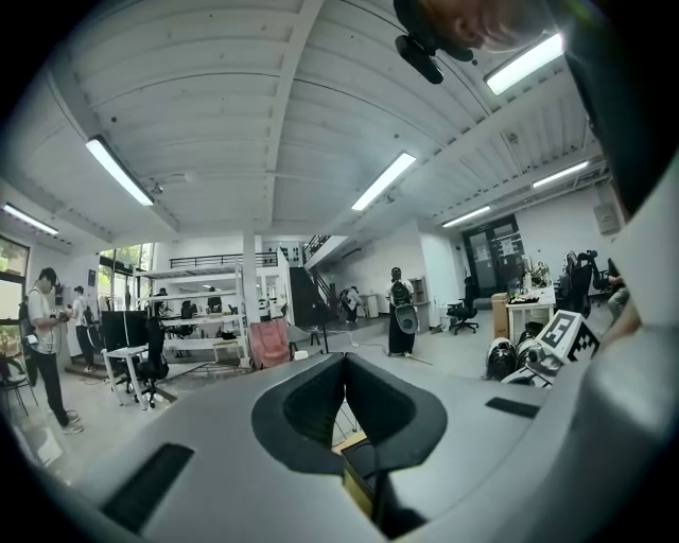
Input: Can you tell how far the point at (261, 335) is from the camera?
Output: 8.3 ft
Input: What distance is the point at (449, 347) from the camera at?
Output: 8.0 ft
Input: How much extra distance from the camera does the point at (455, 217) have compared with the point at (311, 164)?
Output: 4.8 ft
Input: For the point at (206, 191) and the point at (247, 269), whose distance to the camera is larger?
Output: the point at (247, 269)
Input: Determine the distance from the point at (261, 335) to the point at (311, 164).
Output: 9.2 ft
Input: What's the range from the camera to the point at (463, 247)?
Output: 15.1 ft
